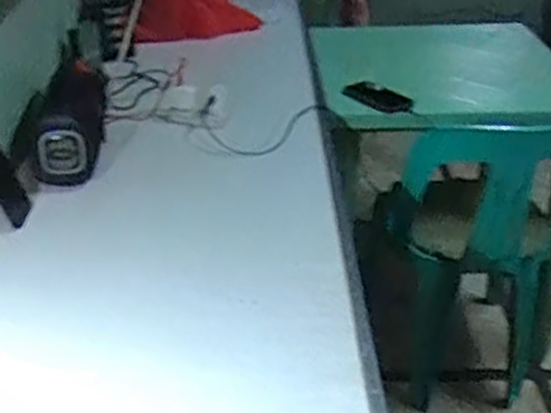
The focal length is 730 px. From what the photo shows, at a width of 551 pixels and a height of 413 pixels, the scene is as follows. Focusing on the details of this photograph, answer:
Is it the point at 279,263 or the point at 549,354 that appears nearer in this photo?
the point at 279,263

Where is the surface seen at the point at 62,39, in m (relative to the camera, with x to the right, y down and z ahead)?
(-0.470, -0.368, 1.605)

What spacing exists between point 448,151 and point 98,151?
742 mm

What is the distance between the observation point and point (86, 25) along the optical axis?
1.645m

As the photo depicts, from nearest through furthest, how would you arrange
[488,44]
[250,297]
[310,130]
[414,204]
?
[250,297] → [310,130] → [414,204] → [488,44]

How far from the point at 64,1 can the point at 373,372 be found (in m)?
1.164

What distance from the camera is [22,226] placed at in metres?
1.151

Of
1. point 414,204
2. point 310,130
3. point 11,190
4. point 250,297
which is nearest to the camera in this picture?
point 250,297

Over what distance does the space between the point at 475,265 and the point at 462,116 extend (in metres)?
0.400

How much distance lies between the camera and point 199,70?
6.450ft

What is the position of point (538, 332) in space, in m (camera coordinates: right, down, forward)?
(0.643, 0.308, 1.803)

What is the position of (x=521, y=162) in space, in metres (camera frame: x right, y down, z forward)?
(0.494, -0.089, 1.478)

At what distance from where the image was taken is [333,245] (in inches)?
42.14

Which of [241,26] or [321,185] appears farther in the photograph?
[241,26]

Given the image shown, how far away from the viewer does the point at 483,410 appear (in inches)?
68.24

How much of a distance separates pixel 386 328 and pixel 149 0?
1111mm

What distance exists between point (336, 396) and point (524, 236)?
3.270ft

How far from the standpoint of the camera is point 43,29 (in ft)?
5.009

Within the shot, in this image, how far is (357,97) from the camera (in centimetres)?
161.7

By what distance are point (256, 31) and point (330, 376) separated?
1381mm

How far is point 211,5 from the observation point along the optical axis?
6.675 feet

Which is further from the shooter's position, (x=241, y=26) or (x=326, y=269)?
(x=241, y=26)

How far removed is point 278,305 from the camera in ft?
3.224
